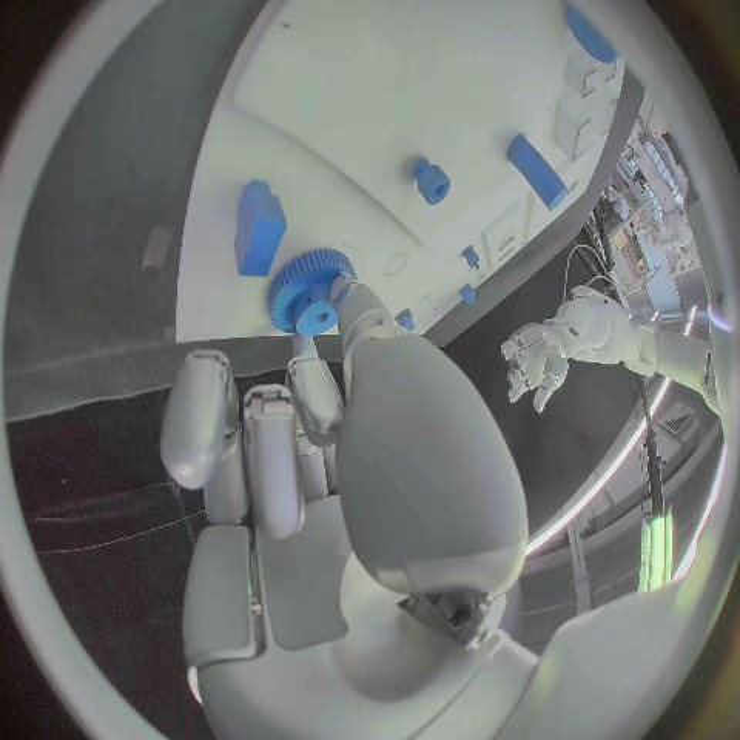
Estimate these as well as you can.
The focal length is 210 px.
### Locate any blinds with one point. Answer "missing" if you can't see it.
missing

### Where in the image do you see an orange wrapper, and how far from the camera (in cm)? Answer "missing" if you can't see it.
missing

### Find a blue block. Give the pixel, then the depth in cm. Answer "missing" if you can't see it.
(259, 227), 5.5 centimetres

